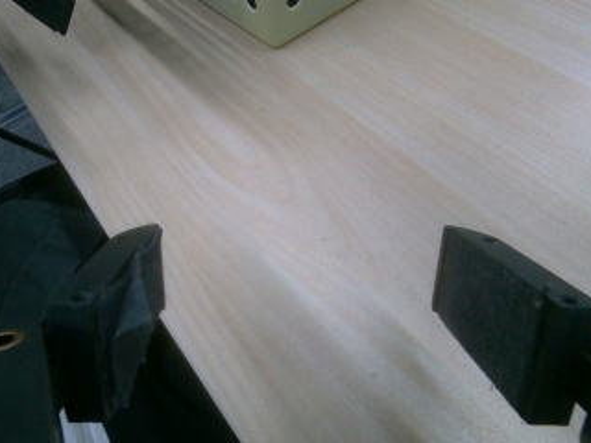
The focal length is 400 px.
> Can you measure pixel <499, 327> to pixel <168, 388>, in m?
Roughly 0.175 m in a straight line.
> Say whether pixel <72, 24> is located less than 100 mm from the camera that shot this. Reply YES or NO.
NO
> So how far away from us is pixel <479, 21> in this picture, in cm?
Approximately 20.2 cm.
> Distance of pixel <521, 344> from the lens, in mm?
70 mm.
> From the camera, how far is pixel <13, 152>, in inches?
41.7 in from the camera.
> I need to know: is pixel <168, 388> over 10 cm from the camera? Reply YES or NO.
YES
